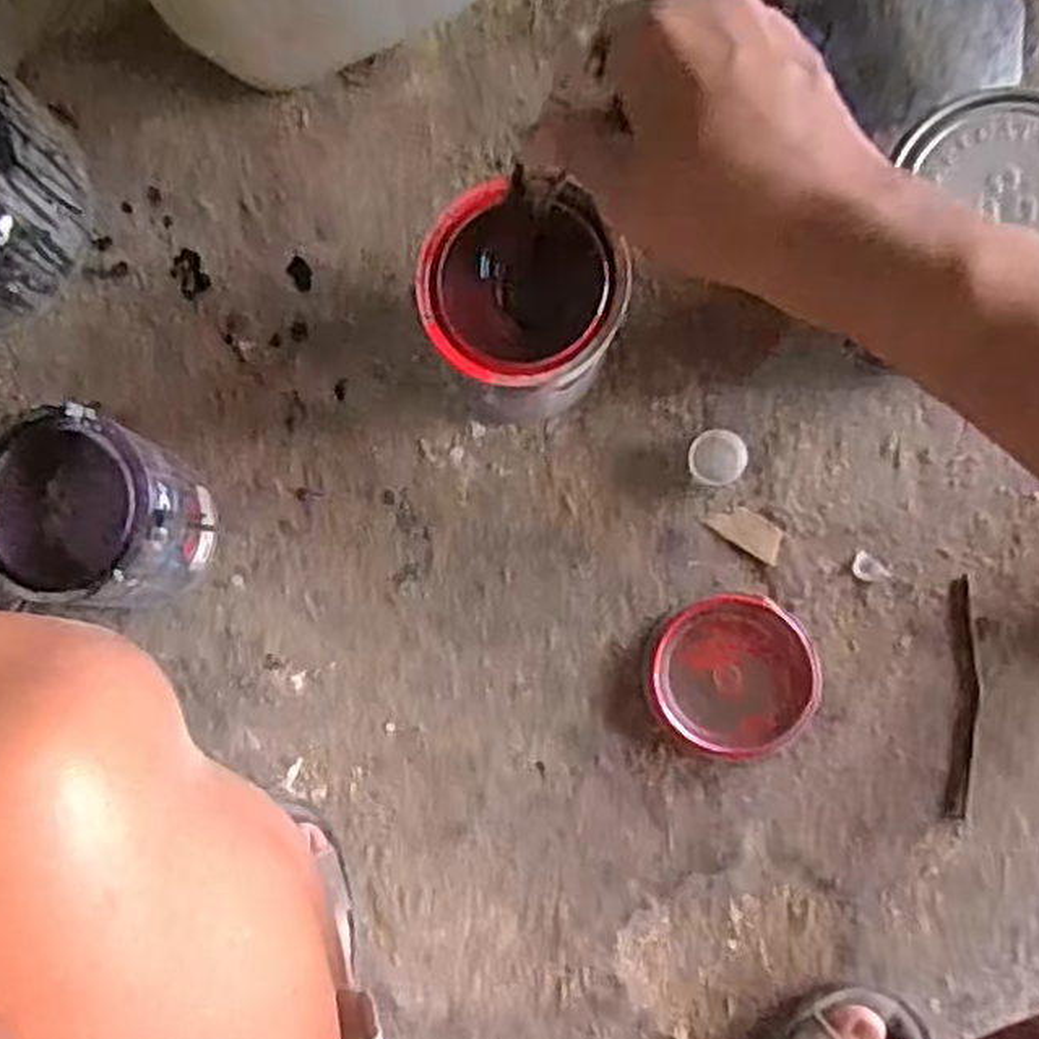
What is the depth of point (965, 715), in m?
0.556
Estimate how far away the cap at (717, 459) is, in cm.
57.6
